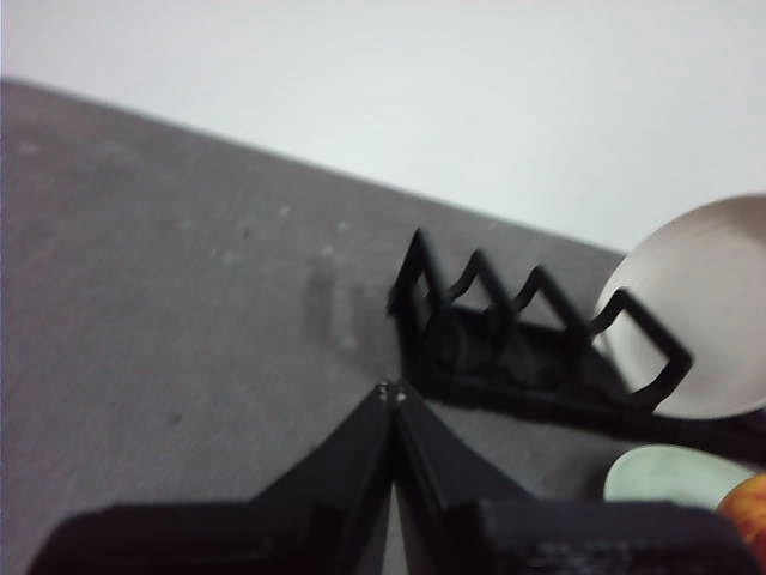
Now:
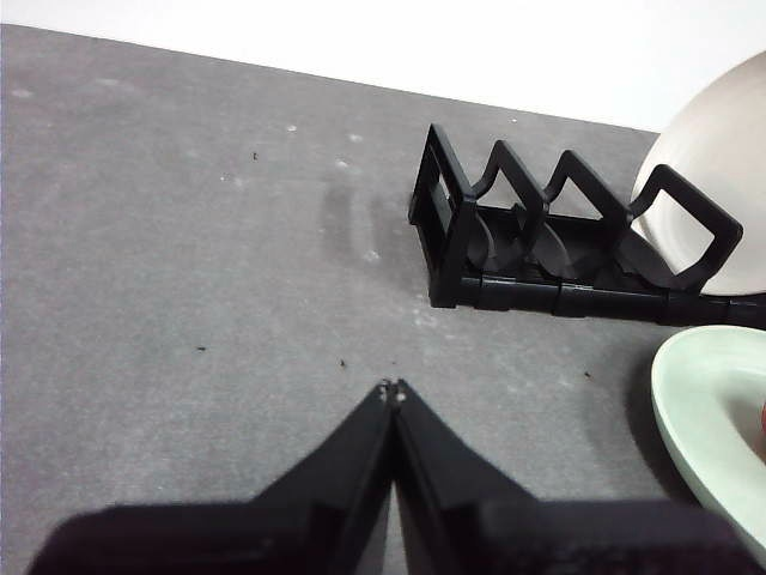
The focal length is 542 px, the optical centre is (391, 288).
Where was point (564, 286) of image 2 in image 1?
[528, 392]
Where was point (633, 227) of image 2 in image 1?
[595, 342]
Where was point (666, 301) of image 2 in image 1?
[621, 417]
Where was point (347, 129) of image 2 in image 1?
[337, 218]
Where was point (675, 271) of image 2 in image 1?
[631, 389]
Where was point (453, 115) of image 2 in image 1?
[437, 215]
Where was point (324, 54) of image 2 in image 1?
[322, 147]
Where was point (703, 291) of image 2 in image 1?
[655, 412]
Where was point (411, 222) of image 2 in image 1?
[389, 313]
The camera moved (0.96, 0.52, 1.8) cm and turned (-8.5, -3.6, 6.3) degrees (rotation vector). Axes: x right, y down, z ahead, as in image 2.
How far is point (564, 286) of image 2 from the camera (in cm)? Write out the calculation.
In image 1: (528, 392)
Lens distortion: small
Corrected for the turn = (528, 392) rotated by (8.5, 3.6, -6.3) degrees = (569, 294)
Parallax in y = 294 - 286 = 8 px, too small to triangulate
Depth ~ 35.8 cm
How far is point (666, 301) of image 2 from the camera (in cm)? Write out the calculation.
In image 1: (621, 417)
Lens distortion: small
Corrected for the turn = (621, 417) rotated by (8.5, 3.6, -6.3) degrees = (666, 309)
Parallax in y = 309 - 301 = 8 px, too small to triangulate
Depth ~ 37.5 cm
